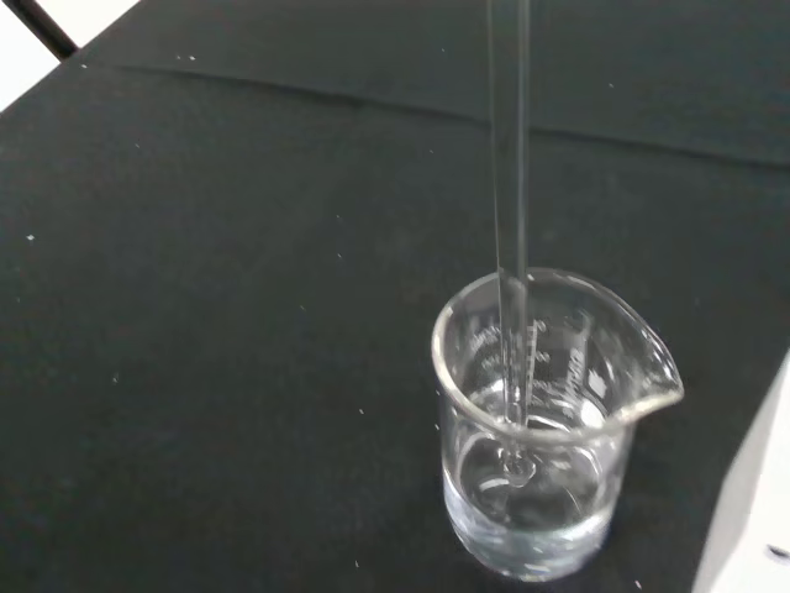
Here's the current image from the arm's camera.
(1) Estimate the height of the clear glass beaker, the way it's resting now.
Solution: around 9.9 centimetres
